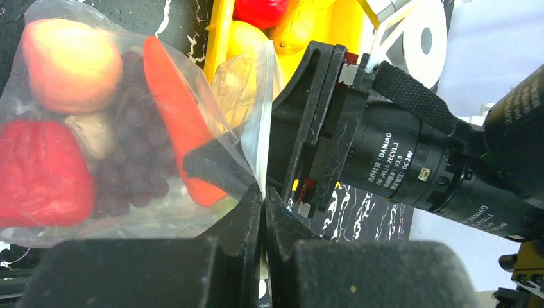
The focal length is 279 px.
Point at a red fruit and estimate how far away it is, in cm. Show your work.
Location: (38, 167)
Edges: (47, 120), (47, 225)
Apparent span = 225 - 120 = 105 px
Actual span ≈ 9.6 cm
Distance = focal length × actual span / apparent span = 279 × 9.6 / 105 = 25.5 cm
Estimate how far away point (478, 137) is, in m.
0.138
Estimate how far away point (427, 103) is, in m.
0.137
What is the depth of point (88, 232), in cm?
26.7
